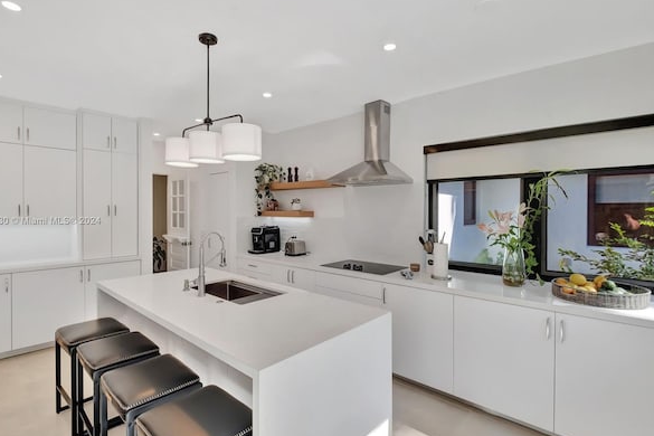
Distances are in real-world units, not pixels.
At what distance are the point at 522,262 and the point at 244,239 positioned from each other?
126 inches

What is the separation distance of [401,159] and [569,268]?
63.9 inches

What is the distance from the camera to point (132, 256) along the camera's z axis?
3.84 m

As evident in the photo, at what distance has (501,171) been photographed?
2.75 meters

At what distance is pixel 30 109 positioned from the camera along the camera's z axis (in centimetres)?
321

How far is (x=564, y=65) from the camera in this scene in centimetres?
244

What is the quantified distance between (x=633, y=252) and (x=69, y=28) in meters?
3.70

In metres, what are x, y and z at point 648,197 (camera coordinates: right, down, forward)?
(2.05, -0.13, 2.21)

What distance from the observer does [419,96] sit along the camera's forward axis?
124 inches

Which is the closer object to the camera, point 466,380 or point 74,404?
point 74,404

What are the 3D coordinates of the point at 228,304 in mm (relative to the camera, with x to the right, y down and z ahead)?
(-578, 508, 1931)

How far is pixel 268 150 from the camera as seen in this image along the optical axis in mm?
4566

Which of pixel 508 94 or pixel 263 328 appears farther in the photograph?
pixel 508 94

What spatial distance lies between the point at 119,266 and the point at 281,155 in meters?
2.39

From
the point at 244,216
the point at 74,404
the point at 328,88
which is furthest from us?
the point at 244,216

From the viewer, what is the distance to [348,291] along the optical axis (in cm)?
302

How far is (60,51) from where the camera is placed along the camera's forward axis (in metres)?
2.21

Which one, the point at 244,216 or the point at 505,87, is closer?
the point at 505,87

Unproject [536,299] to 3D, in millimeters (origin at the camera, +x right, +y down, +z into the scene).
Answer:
(1305, 508, 2134)

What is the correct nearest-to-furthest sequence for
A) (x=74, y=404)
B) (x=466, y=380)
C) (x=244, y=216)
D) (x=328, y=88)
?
(x=74, y=404) → (x=466, y=380) → (x=328, y=88) → (x=244, y=216)

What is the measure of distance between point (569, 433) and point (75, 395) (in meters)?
2.98

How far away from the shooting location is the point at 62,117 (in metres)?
3.40

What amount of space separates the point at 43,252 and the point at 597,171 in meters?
5.15
